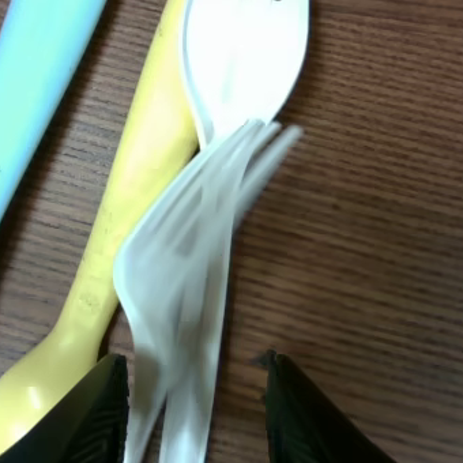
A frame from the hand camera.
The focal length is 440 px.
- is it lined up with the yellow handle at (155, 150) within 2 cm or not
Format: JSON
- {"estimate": false}
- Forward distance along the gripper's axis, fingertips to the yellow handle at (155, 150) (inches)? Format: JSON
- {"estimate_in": 1.2}
